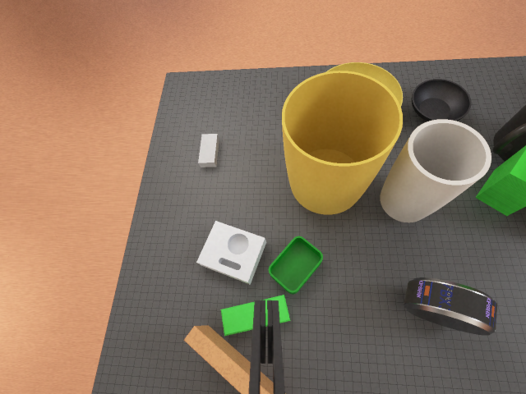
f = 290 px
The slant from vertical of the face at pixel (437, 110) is 90 degrees.
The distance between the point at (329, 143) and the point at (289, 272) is 20.3 centimeters.
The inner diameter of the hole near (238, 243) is 2.9 centimeters.
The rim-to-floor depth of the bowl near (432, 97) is 2.2 centimeters.
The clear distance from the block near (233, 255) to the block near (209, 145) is 10.1 centimeters.
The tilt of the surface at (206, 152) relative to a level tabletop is 0 degrees.
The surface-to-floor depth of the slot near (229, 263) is 1.5 centimeters.
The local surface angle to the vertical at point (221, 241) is 90 degrees.
